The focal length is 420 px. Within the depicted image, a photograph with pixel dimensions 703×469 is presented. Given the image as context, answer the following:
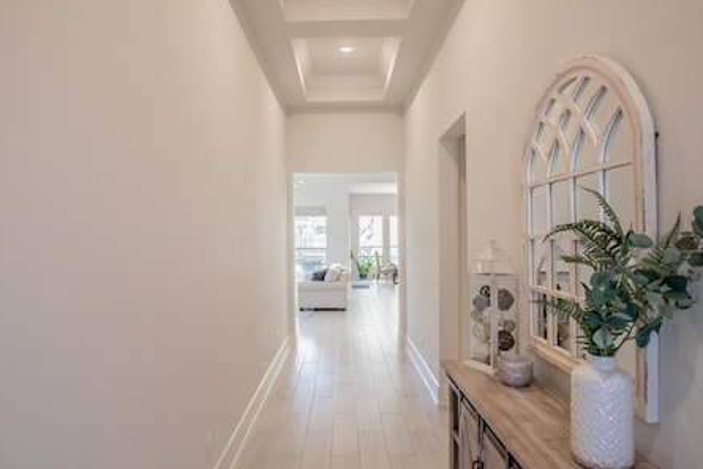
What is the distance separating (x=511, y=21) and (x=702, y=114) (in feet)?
4.12

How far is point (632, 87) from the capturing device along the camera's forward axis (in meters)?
1.12

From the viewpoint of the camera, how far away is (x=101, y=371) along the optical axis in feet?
4.10

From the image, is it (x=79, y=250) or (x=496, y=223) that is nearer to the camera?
(x=79, y=250)

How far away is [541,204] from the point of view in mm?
1688

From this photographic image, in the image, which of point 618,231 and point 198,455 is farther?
point 198,455

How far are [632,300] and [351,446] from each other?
242 cm

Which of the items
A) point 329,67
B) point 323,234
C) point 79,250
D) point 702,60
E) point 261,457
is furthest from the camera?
point 323,234

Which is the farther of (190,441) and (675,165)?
(190,441)

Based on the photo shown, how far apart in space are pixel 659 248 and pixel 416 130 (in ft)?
12.4

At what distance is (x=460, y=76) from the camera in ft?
9.42

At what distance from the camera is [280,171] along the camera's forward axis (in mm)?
4888

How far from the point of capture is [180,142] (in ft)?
6.13

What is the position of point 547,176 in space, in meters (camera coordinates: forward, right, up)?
(1.62, 0.73, 0.22)

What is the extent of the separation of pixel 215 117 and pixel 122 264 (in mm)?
1302

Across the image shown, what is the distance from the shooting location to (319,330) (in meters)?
6.27

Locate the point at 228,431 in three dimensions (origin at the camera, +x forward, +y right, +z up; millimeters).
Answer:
(2524, -755, -1199)

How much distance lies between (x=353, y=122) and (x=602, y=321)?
475cm

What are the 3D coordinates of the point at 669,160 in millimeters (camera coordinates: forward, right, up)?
(1051, 763, 180)

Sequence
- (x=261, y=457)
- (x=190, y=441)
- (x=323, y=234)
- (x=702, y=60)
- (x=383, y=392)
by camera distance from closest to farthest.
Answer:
(x=702, y=60), (x=190, y=441), (x=261, y=457), (x=383, y=392), (x=323, y=234)

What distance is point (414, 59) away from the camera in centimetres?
392

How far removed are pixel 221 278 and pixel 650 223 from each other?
81.4 inches

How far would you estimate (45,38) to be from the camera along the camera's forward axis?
986 millimetres
